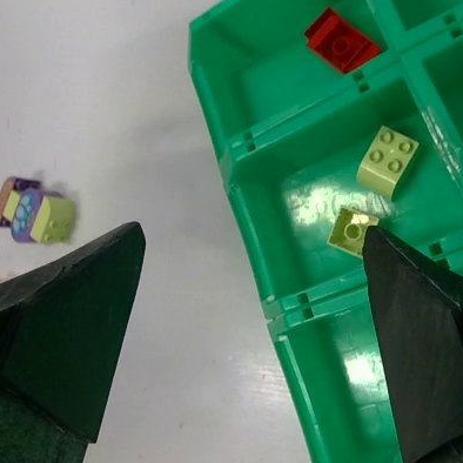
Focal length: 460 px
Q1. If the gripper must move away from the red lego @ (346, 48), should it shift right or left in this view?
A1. Left.

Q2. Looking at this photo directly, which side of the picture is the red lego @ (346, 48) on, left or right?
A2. Right.

